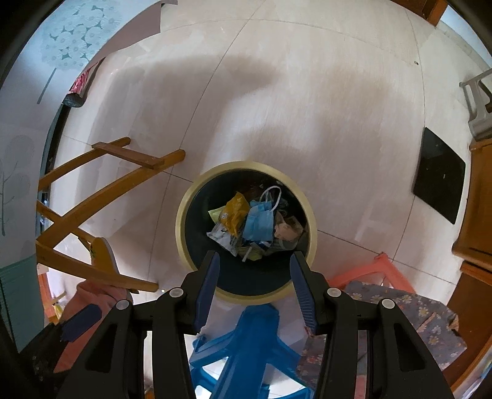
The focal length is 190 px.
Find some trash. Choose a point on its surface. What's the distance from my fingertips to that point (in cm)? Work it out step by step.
Where the fingertips would meet: pixel (256, 263), depth ≈ 12.9 cm
Trash: pixel (233, 215), depth ≈ 37.9 cm
Forward = object depth − fingertip depth = 37.9 − 12.9 = 25.0 cm
Right of the fingertips ≈ -4.4 cm
Down from the fingertips ≈ -2.9 cm
Distance = √(forward² + right² + down²) = √(25.0² + (-4.4)² + (-2.9)²) = 25.5 cm
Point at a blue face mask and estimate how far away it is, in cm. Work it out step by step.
Location: (258, 227)
Opposite edges: (249, 210), (273, 215)
Apparent size = √((273 − 249)² + (215 − 210)²) = 25 px
Actual size ≈ 4.7 cm
Distance from the camera = focal length × actual size / apparent size = 190 × 4.7 / 25 = 35.7 cm
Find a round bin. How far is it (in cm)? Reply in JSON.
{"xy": [260, 281], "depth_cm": 36.5}
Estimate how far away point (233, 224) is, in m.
0.38
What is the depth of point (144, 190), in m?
0.64
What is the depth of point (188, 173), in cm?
59.9
